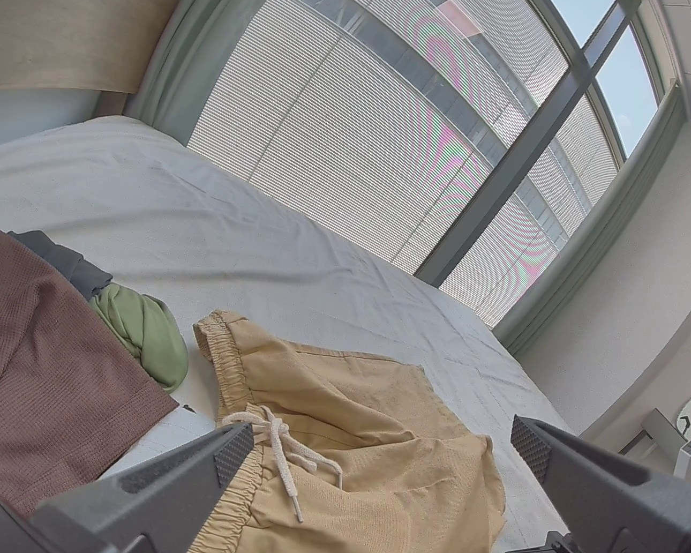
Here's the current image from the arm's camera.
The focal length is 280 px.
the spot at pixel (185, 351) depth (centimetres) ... 27.0
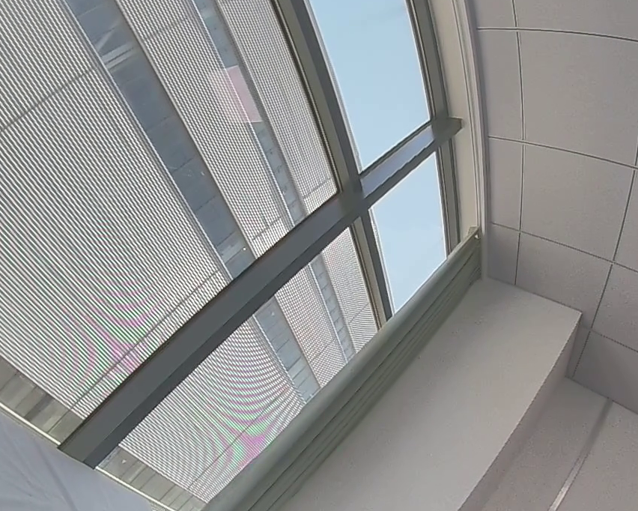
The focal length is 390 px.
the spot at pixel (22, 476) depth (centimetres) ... 66.6
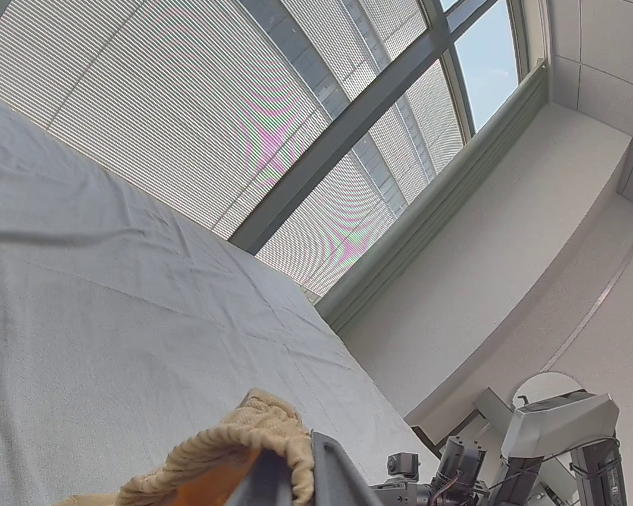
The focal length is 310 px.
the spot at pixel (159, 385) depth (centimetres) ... 38.0
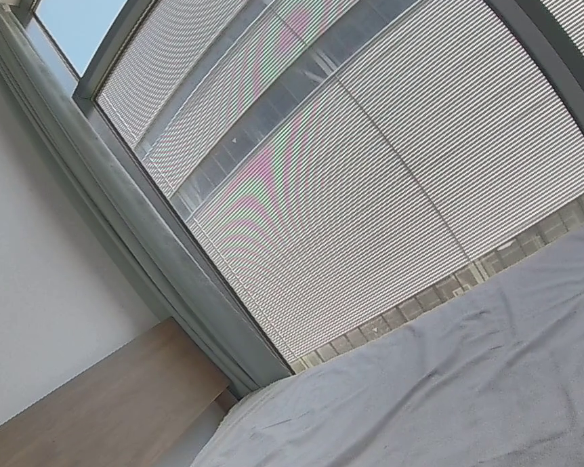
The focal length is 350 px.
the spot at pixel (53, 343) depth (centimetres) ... 104.4
